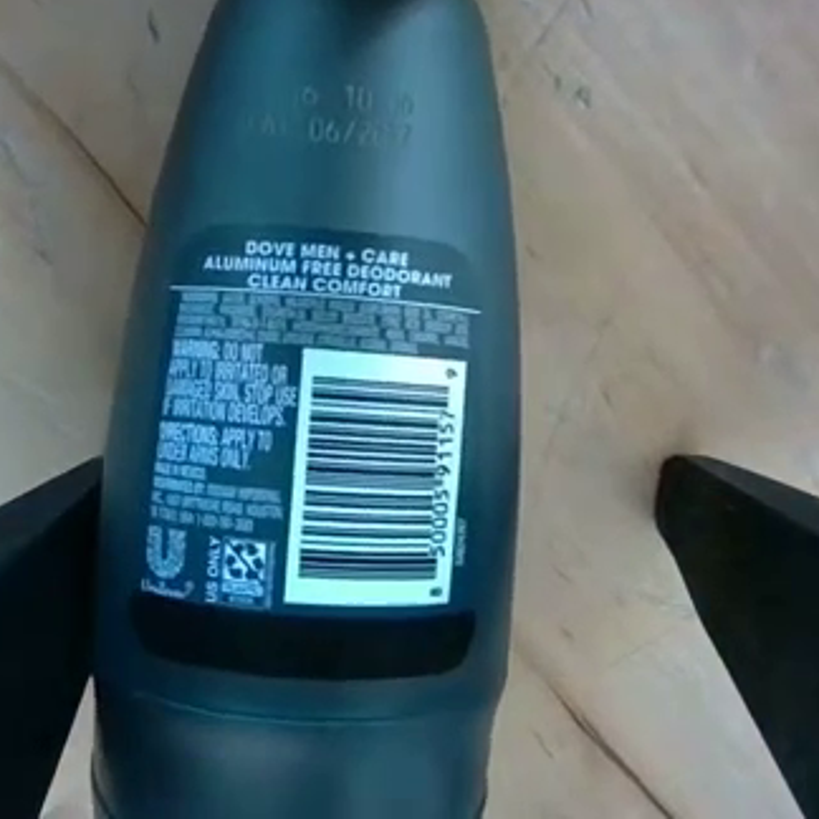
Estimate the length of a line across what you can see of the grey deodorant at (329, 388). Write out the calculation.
Physical size: about 3.7 cm
Edges: (122, 377), (515, 398)
Size in pixels = sqrt((515 - 122)^2 + (398 - 377)^2) = 394 px
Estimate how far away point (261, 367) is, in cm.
7.0
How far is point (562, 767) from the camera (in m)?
0.122
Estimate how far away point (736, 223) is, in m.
0.093
